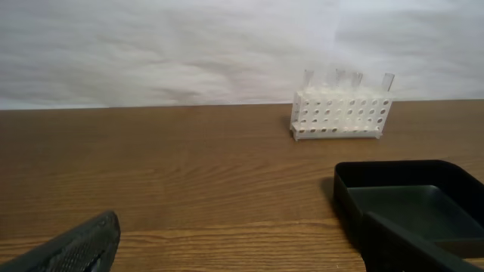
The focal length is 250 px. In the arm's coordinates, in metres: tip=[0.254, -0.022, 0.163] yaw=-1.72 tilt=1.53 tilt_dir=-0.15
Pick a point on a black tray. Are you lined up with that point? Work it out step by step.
Black tray: at (424, 193)
Spot straight below the gripper: below the image
Error right in the image ≈ 0.265 m
Error up in the image ≈ 0.220 m
Image right, in the arm's axes = (cos(yaw), sin(yaw)) = (cos(-1.72), sin(-1.72)) = (-0.149, -0.989)
Image up, in the arm's axes = (-sin(yaw), cos(yaw)) = (0.989, -0.149)
Move = error right × image right + error up × image up = 0.265 × (-0.149, -0.989) + 0.220 × (0.989, -0.149) = (0.178, -0.295) m
Target = tip + move = (0.254, -0.022) + (0.178, -0.295) = (0.432, -0.317) m
Distance to move = √(0.178² + (-0.295)²) = 0.345 m
Lined up (within 0.02 m)? 0.345 ≥ 0.02, so no
